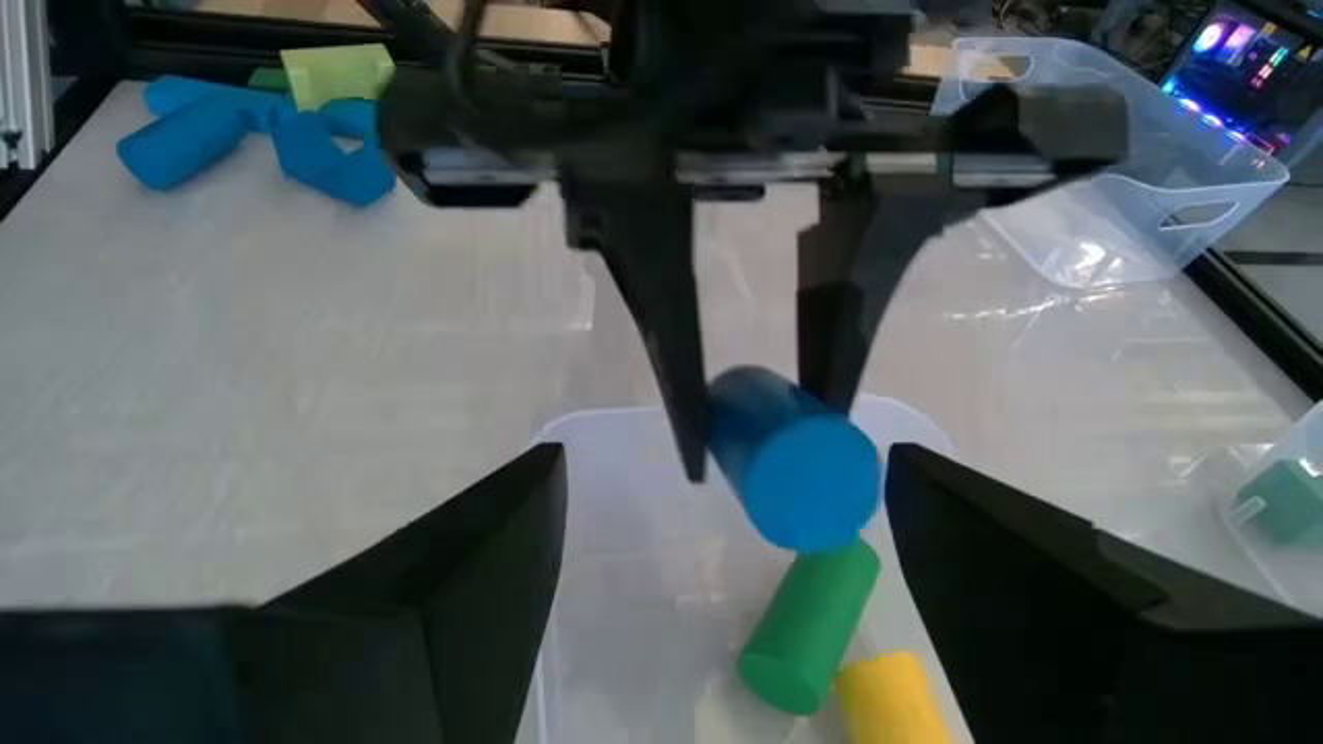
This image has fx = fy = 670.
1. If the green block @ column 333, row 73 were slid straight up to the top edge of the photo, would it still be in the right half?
no
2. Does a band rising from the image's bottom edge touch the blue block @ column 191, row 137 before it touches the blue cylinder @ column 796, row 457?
no
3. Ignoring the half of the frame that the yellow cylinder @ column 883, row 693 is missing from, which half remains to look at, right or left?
right
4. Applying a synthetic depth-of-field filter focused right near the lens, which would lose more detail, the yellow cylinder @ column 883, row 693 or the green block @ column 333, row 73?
the green block
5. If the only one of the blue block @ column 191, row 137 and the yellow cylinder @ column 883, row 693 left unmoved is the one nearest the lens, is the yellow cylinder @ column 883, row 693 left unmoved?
yes
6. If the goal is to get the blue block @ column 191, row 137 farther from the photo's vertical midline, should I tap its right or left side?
right
